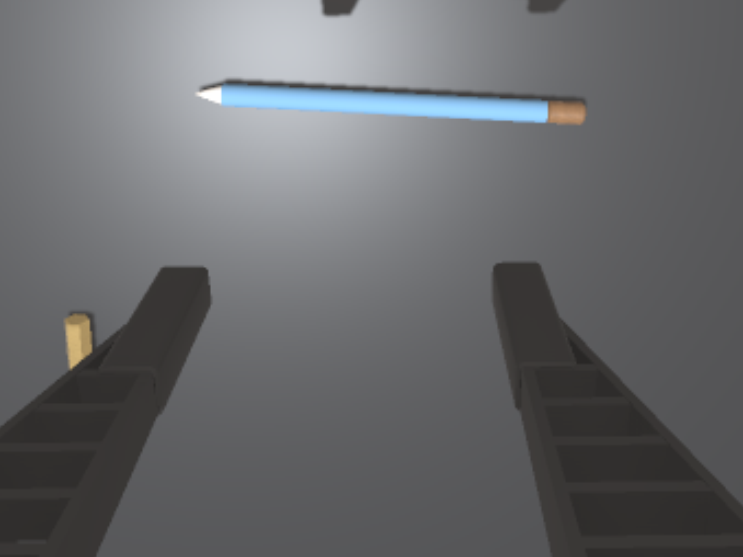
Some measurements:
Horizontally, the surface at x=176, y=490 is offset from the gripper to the left.
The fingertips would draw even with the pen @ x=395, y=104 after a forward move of 0.128 m.
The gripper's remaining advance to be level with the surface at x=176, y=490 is 0.137 m.
